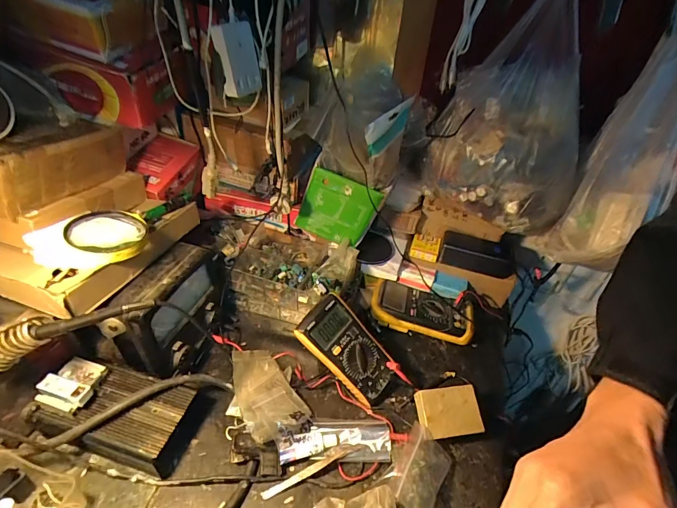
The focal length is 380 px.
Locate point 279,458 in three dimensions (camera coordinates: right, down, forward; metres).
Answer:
(-0.079, 0.274, 0.504)

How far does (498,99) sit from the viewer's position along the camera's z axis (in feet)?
1.765

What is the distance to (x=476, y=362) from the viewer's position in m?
0.664

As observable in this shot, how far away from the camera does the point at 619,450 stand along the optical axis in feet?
0.889

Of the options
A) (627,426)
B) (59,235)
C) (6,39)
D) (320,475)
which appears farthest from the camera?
(6,39)

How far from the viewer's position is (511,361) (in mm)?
1000

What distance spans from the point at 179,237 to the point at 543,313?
842mm

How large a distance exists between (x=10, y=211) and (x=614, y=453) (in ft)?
2.097

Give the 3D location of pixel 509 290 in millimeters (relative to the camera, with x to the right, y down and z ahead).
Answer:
(334, 72, 733)

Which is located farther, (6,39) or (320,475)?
(6,39)

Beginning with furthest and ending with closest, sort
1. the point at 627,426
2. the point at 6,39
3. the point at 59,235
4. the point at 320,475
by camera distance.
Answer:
the point at 6,39 > the point at 320,475 > the point at 59,235 > the point at 627,426

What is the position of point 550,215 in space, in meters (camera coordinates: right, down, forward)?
(0.322, -0.058, 0.569)

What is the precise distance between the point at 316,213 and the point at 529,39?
406mm

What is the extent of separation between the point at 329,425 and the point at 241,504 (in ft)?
0.483

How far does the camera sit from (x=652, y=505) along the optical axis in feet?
0.791

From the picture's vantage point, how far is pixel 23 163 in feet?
1.402

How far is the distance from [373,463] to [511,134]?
496 millimetres

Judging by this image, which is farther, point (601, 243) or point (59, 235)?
point (601, 243)

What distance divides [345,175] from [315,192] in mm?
57

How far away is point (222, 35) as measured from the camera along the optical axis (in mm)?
416

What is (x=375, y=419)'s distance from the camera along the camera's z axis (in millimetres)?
566

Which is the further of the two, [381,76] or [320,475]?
[381,76]

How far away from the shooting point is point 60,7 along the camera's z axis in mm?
506
